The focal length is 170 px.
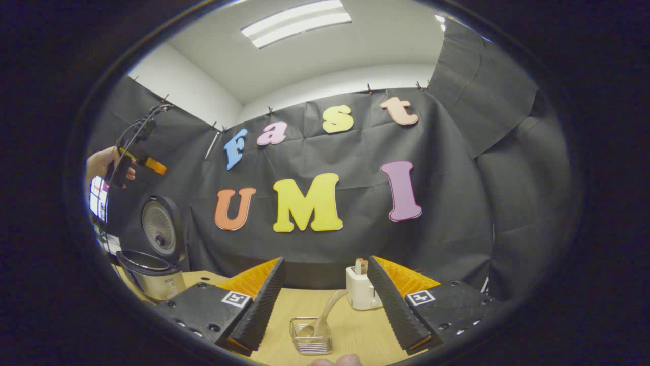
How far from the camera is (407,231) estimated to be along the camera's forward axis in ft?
2.06

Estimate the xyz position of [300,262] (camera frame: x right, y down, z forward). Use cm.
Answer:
(-10.4, 33.2, 69.8)

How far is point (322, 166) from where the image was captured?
32.97 inches

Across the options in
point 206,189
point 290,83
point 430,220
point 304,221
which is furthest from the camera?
point 290,83

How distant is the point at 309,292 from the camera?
2.113 ft

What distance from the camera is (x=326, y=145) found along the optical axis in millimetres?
877

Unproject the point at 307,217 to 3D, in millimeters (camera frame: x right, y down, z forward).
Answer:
(-70, 105, 761)

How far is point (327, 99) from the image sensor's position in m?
1.02

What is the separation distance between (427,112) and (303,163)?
2.664 feet

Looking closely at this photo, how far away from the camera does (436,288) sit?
0.07 metres

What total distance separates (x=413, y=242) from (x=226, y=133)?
5.657 ft

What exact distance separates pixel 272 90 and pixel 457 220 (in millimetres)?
2720

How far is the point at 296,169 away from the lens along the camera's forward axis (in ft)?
2.89

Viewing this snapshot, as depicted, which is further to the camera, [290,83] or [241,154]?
[290,83]

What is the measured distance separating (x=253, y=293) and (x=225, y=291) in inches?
0.79

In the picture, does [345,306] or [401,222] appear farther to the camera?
[401,222]

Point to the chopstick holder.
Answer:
(311, 336)

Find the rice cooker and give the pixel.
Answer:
(150,274)

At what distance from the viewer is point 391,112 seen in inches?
32.11
